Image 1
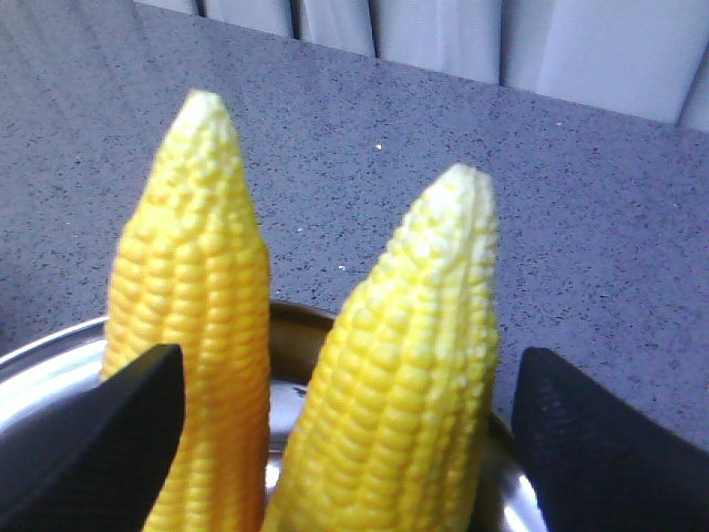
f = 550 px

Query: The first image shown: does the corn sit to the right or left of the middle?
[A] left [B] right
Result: A
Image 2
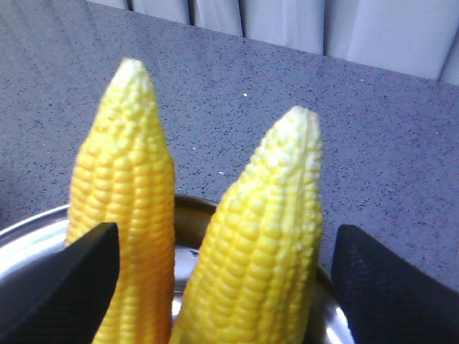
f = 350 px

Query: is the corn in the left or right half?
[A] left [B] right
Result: A
